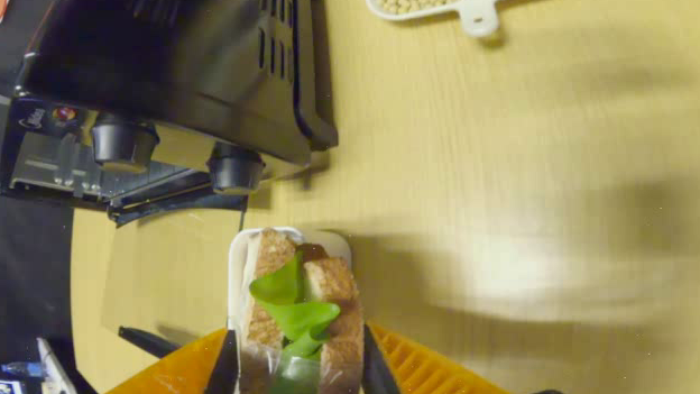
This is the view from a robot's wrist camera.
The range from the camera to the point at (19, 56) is 0.574 m.
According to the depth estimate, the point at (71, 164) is 0.343 m from the camera.
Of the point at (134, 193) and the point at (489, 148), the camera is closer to the point at (489, 148).
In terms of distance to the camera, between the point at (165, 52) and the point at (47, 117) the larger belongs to the point at (165, 52).
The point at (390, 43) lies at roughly 0.242 m from the camera.
